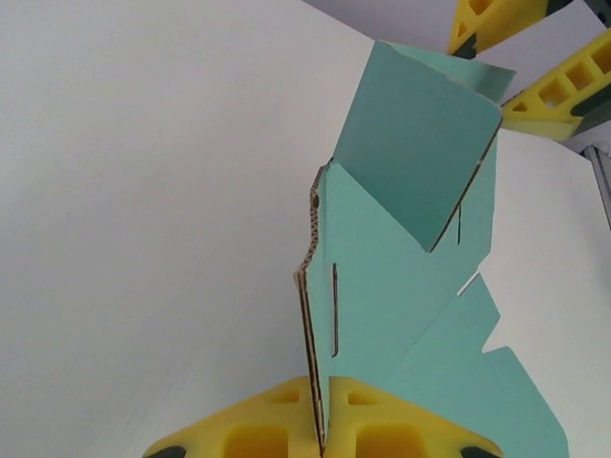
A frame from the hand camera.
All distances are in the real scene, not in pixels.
Q1. How long would a straight line from pixel x=195, y=102 to pixel x=90, y=322 be?
A1. 0.224 metres

Q2. How long would a straight line from pixel x=233, y=289 to pixel x=276, y=251 be?
A2. 0.049 metres

Q3. How long would a straight line from pixel x=566, y=302 to pixel x=578, y=122 be?
A3. 0.285 metres

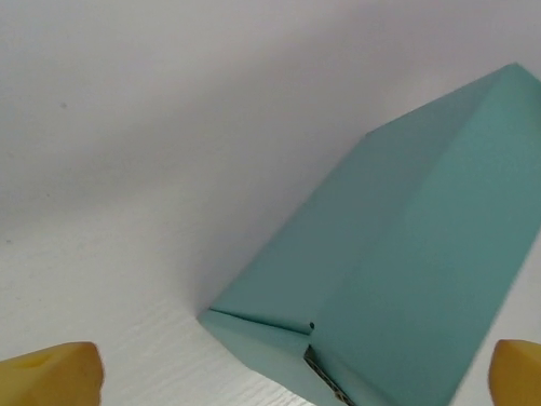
Q4. How long would a straight line from pixel x=65, y=210 to pixel x=226, y=305 be?
A4. 0.080 metres

Q5. How long would a straight line from pixel x=18, y=187 to pixel x=392, y=108 be?
A5. 0.217 metres

Q6. How long would a straight line from pixel x=211, y=334 to pixel x=252, y=190 be?
A6. 0.075 metres

